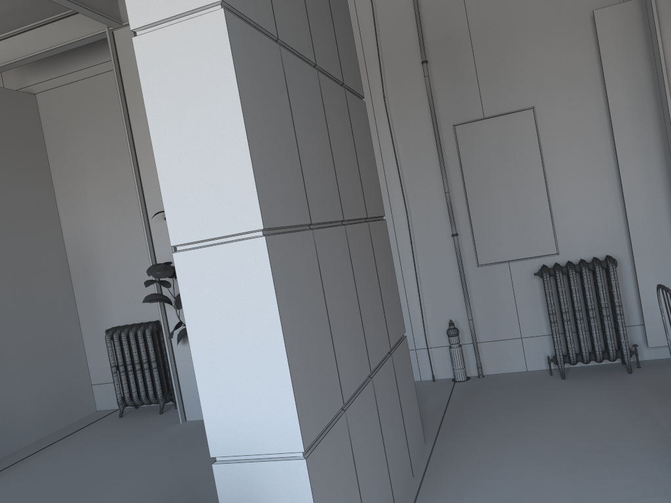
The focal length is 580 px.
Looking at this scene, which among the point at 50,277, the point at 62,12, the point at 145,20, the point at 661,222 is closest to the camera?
the point at 145,20

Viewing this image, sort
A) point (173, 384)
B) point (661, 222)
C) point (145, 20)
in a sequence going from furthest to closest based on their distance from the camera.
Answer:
point (173, 384) > point (661, 222) > point (145, 20)

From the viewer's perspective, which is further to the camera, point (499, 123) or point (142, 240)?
point (142, 240)

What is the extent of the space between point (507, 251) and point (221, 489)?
3.80 meters

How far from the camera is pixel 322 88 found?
10.0 ft

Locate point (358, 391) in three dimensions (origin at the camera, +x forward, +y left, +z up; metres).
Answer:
(2.84, -0.11, -0.69)

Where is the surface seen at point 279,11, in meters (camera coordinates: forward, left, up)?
(2.61, 0.25, 1.08)

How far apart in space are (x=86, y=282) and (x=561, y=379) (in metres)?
5.19

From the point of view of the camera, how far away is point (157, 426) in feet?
18.8

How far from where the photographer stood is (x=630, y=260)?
16.5ft

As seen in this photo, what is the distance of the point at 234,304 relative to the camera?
7.01 ft

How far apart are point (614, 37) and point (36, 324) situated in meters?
6.22

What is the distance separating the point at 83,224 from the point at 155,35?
508 centimetres

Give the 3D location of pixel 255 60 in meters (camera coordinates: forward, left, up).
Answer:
(2.26, 0.31, 0.74)

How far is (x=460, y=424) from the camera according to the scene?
14.1 feet

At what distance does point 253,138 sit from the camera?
2.12m

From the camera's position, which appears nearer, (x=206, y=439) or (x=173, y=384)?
(x=206, y=439)

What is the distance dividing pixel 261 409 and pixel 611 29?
4377mm

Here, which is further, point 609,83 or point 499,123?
point 499,123

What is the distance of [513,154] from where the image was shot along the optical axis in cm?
523

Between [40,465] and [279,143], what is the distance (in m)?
4.32

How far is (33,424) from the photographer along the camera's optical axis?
597 cm

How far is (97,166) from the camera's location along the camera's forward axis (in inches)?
258
